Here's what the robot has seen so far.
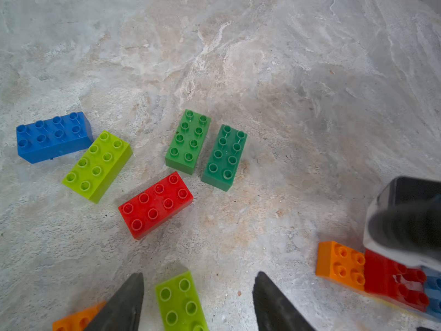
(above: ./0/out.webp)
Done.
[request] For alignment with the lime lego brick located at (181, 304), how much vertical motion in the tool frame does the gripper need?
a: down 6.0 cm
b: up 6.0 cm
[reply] a
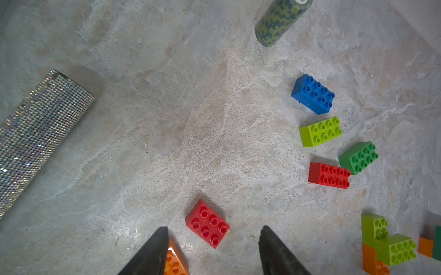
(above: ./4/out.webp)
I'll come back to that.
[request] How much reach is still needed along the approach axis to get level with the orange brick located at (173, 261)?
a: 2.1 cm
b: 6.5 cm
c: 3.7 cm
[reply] c
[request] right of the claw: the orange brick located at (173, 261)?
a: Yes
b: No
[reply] b
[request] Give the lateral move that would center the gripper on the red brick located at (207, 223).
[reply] left 0.8 cm
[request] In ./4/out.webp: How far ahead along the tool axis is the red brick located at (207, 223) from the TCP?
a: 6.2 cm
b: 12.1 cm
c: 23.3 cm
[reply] a
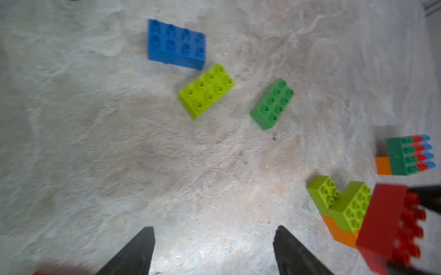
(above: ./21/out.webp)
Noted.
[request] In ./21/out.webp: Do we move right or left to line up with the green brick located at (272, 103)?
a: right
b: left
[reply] a
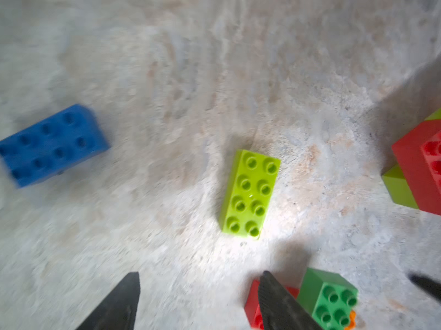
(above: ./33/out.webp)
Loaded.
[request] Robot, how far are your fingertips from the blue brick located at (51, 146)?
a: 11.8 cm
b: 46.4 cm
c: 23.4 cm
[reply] a
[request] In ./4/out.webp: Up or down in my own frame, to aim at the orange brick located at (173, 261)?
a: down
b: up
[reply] a
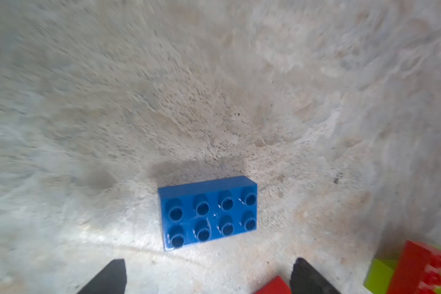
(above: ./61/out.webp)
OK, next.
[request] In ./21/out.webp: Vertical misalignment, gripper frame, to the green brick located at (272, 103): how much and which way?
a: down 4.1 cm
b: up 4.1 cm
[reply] b
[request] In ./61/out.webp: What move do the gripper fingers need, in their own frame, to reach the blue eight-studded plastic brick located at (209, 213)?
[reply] right 0.1 cm / up 0.2 cm / forward 2.9 cm
